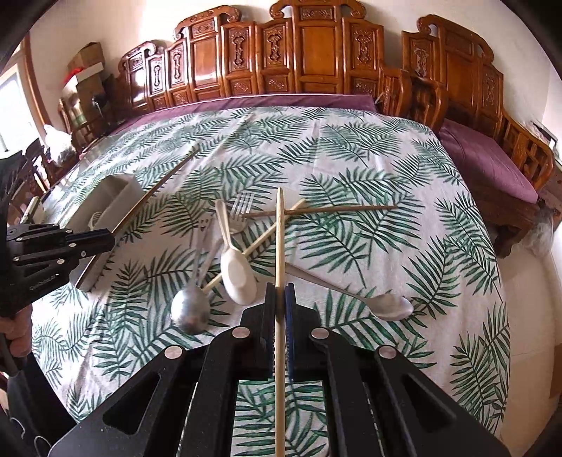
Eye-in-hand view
(1) Tell me how far into the scene the spot at (174, 70) sits, measured from the camera. No need to be exact.
Solution: approx. 104 cm
(2) Give an estimate of the distance between the spot at (394, 126) and the spot at (340, 95). No need to be exact.
Solution: approx. 67 cm
(3) Give me the depth of the spot at (230, 192). No need to be exact.
Solution: approx. 31 cm
(4) How far into the scene is the spot at (365, 363), counting from the camera? No need to be exact.
Solution: approx. 7 cm
